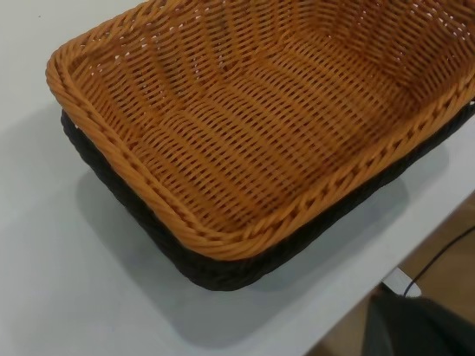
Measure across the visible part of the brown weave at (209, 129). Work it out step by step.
Real size ≈ 23.6 cm
Endpoints: (83, 129), (436, 129)
Size in the image = 436 - 83 = 353 px
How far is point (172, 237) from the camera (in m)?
0.347
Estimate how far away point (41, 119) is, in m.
0.535
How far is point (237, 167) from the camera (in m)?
0.462
